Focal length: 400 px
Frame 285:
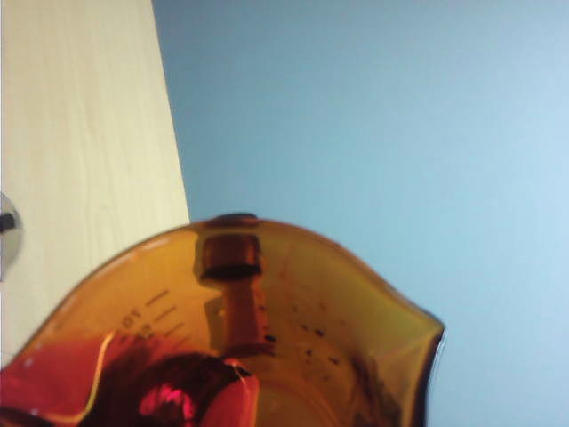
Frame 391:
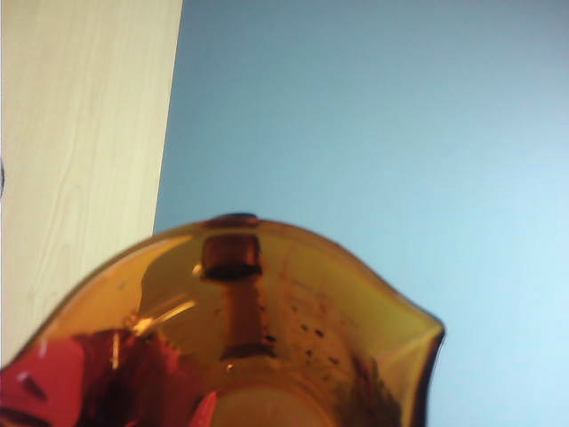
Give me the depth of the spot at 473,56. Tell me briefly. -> It's 66.3 cm away.
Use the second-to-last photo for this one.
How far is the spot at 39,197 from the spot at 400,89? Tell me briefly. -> I get 48.6 cm.
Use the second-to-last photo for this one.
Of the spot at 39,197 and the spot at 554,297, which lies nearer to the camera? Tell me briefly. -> I'd say the spot at 39,197.
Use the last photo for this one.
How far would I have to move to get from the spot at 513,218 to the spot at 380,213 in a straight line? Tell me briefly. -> It comes to 20.0 cm.
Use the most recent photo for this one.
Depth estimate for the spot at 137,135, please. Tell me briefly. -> Somewhere near 57.3 cm.
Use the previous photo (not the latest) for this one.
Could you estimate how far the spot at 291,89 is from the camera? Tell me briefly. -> Looks like 63.3 cm.
